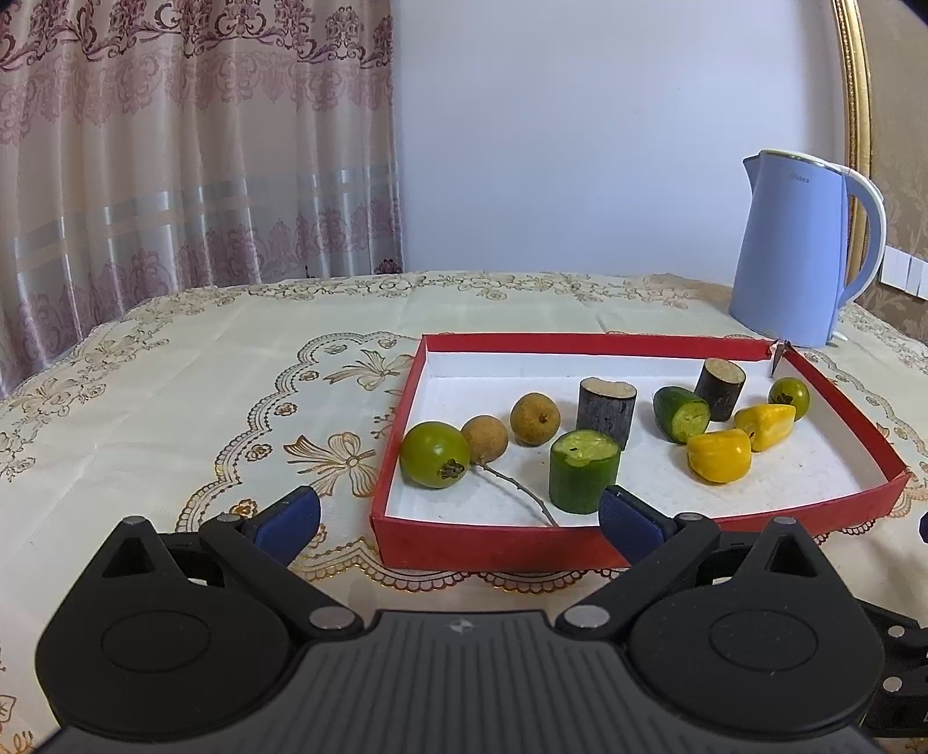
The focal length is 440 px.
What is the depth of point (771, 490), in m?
0.208
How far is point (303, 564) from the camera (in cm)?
17.9
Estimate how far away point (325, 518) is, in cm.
20.6
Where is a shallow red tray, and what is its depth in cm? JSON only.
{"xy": [486, 545], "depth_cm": 16.4}
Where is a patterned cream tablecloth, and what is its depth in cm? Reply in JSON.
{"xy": [173, 406], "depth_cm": 30.0}
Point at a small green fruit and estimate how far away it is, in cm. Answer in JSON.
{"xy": [788, 398], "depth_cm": 24.9}
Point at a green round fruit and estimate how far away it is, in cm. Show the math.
Position in the image: (436, 455)
Edge pixels: (399, 455), (470, 455)
Size in pixels = 470 - 399 = 71 px
True size ≈ 3.6 cm
Distance = focal length · true size / size in pixels = 440 · 3.6 / 71 = 22.3 cm
